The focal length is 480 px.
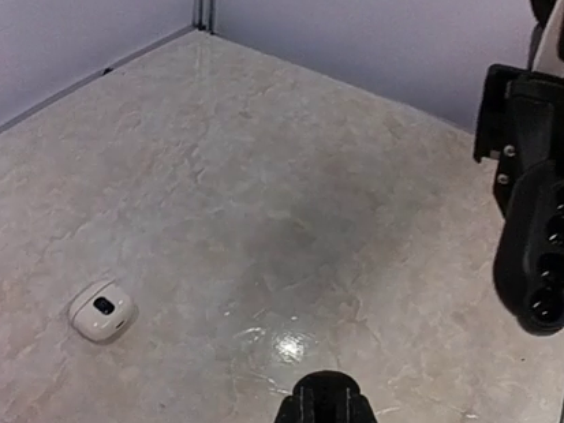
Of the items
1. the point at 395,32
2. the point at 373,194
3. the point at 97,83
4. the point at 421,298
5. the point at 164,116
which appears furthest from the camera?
the point at 395,32

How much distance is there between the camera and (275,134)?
0.612 metres

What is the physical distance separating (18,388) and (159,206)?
23.7 cm

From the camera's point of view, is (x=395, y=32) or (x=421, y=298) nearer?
(x=421, y=298)

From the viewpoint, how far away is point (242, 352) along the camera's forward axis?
384 millimetres

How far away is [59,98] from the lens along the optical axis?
0.645 metres

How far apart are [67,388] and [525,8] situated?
715 mm

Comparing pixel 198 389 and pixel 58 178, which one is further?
pixel 58 178

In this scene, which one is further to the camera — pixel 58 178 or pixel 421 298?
pixel 58 178

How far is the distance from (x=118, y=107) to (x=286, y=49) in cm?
35.6

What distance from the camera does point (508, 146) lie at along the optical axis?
0.705 feet

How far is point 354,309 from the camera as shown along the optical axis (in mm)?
427

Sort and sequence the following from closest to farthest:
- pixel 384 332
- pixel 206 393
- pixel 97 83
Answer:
1. pixel 206 393
2. pixel 384 332
3. pixel 97 83

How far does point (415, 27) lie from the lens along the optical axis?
2.278 feet

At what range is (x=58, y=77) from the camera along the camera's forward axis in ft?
2.129

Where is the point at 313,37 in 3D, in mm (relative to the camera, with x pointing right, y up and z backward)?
(53, 302, -801)

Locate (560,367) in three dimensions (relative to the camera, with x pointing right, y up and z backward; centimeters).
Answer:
(25.8, -15.3, -38.6)

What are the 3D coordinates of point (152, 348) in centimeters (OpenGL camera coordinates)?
(-10.7, -11.3, -37.8)

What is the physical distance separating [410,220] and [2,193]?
45.7 centimetres

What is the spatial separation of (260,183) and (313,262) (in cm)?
12.4

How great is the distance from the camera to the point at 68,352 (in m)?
0.363

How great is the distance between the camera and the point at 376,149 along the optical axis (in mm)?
609

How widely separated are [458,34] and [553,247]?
0.598m
